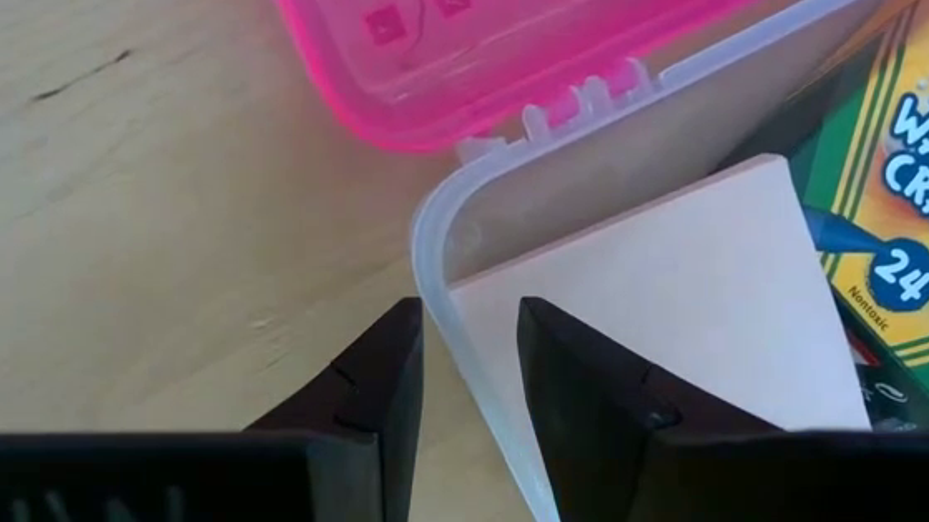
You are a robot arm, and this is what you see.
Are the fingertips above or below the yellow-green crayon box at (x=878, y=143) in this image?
below
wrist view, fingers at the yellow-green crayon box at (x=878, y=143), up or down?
up
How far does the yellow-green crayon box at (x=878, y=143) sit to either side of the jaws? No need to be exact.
93 mm right
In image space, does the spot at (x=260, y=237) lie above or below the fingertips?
above
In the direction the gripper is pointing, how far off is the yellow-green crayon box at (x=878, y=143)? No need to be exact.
22 mm
